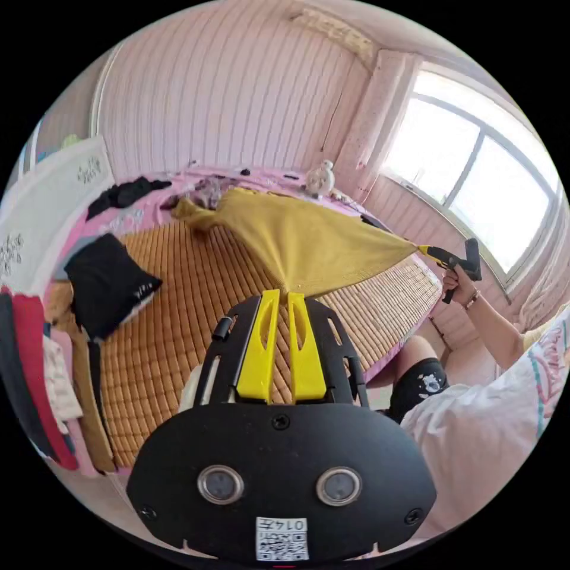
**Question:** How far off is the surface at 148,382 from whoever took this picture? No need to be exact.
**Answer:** 23 centimeters

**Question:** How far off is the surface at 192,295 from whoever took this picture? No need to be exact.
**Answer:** 38 centimeters

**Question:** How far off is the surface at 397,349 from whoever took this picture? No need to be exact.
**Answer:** 47 centimeters

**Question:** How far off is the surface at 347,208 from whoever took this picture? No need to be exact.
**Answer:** 110 centimeters

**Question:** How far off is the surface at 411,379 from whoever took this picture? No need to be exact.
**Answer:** 35 centimeters

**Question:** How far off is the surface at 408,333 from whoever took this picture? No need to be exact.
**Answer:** 50 centimeters

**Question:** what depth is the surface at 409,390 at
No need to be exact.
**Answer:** 32 centimeters

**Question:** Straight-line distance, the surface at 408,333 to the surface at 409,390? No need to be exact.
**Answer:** 24 centimeters

